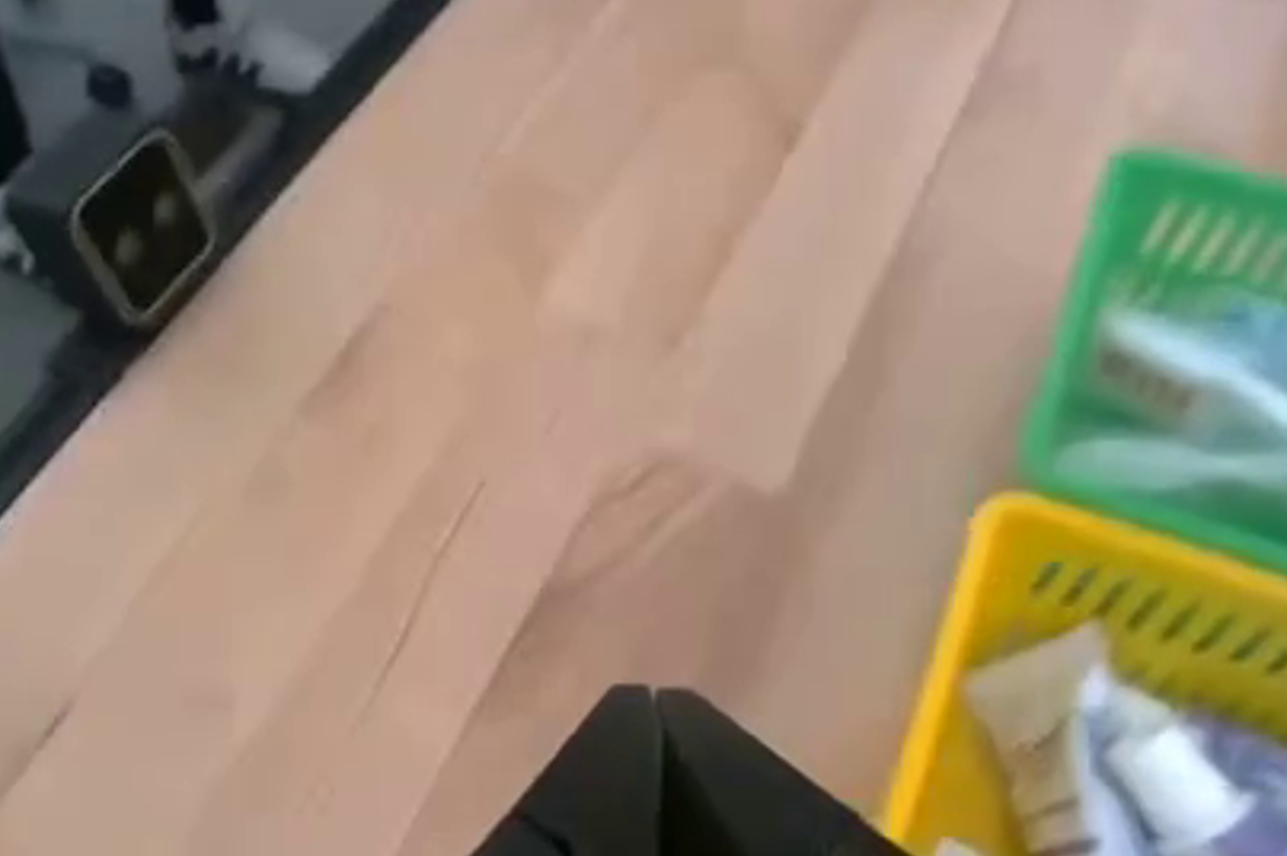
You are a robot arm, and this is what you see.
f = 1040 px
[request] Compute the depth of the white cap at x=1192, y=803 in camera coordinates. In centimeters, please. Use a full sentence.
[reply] Measured from the camera, the white cap at x=1192, y=803 is 20.4 cm away.
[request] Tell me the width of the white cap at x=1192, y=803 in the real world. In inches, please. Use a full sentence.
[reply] For the white cap at x=1192, y=803, the width is 0.6 in.
